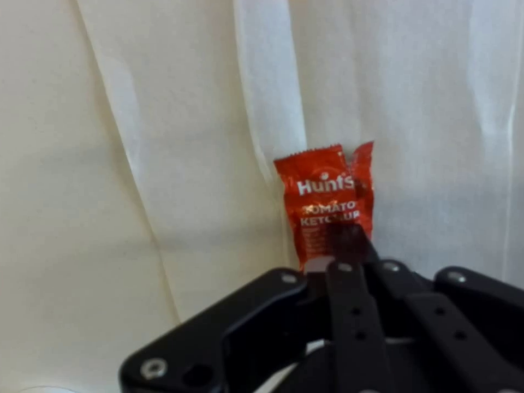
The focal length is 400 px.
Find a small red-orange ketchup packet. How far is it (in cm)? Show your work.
Position in the image: (329, 191)
Edges: (288, 216), (372, 196)
Apparent span = sqrt((372 - 288)**2 + (216 - 196)**2) = 86 px
True span ~ 3.6 cm
Distance = focal length * true span / apparent span = 400 * 3.6 / 86 = 16.7 cm
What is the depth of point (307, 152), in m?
0.158
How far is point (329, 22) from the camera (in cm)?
14.3
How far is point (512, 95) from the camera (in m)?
0.155
